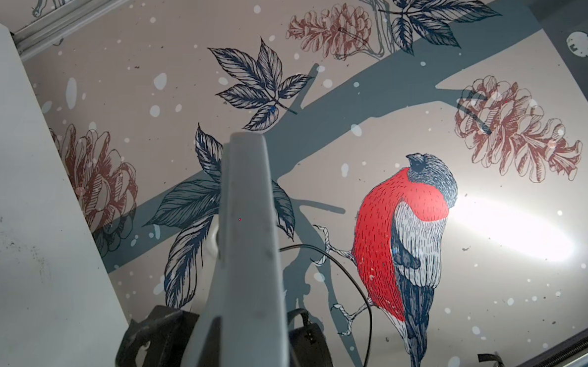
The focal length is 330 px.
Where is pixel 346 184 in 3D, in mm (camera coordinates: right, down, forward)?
(96, -2, 679)

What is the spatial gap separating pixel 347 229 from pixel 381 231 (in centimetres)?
6.4

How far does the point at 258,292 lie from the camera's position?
0.071 metres

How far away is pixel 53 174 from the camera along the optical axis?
548 mm

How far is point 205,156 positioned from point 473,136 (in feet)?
1.699

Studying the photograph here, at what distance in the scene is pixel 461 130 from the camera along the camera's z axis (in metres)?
0.688

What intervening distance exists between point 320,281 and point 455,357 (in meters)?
0.277

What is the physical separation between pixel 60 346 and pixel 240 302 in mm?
504

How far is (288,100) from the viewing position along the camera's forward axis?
0.672 metres

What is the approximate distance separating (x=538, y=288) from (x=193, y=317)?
0.700 meters

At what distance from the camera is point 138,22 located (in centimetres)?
66.2

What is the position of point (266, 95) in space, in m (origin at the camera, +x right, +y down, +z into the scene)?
(-0.060, -0.171, 0.670)

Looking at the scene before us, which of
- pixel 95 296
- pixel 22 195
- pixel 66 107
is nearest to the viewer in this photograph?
pixel 22 195

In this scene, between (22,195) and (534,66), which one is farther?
(534,66)

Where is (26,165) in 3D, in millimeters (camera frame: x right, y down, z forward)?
(-436, -26, 487)

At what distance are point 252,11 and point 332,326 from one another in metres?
0.611

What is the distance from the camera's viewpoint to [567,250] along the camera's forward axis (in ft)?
2.360

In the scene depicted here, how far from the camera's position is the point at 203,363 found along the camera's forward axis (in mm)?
76

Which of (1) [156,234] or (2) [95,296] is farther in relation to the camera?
(1) [156,234]

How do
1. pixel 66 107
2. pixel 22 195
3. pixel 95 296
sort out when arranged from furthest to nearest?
pixel 66 107 → pixel 95 296 → pixel 22 195

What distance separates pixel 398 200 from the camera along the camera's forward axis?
0.686 meters

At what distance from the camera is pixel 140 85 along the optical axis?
0.660 metres
